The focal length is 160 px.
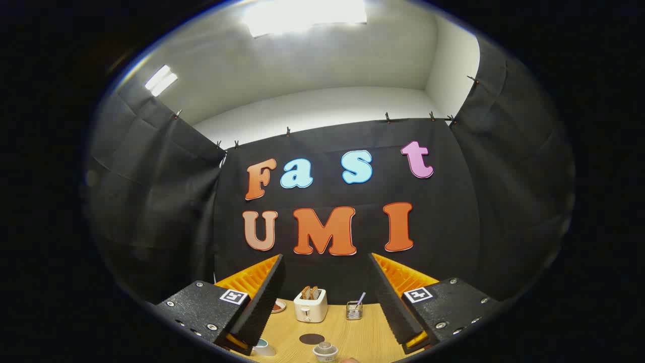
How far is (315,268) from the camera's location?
2.484 feet

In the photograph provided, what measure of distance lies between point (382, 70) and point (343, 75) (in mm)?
579

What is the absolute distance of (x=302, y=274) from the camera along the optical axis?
2.486 ft

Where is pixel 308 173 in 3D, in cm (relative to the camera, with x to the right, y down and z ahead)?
(-11.5, -9.9, 99.8)

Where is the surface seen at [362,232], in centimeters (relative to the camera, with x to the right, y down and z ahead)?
(17.4, 25.5, 78.0)

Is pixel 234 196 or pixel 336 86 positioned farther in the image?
pixel 336 86

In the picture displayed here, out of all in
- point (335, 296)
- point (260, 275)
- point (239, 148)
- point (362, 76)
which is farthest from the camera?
point (362, 76)

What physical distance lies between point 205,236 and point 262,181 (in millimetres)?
658

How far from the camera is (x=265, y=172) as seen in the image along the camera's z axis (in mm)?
1098

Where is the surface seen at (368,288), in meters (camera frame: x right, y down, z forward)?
(0.206, 0.570, 0.657)

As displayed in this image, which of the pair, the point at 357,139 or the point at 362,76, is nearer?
the point at 357,139

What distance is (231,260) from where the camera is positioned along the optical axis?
2.894 feet

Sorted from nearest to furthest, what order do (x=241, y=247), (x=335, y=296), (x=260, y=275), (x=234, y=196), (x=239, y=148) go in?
(x=260, y=275)
(x=335, y=296)
(x=241, y=247)
(x=234, y=196)
(x=239, y=148)

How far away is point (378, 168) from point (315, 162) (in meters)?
0.39

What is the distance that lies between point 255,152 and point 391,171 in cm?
103.1

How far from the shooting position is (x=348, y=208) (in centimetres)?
84.1

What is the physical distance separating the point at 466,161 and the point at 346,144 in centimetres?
83.8

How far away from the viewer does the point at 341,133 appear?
1.08 m

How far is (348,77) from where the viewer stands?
183.3 cm

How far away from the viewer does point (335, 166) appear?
3.192 feet

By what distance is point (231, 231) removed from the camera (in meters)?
0.97

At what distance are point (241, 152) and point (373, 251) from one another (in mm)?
1323

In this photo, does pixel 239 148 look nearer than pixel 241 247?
No
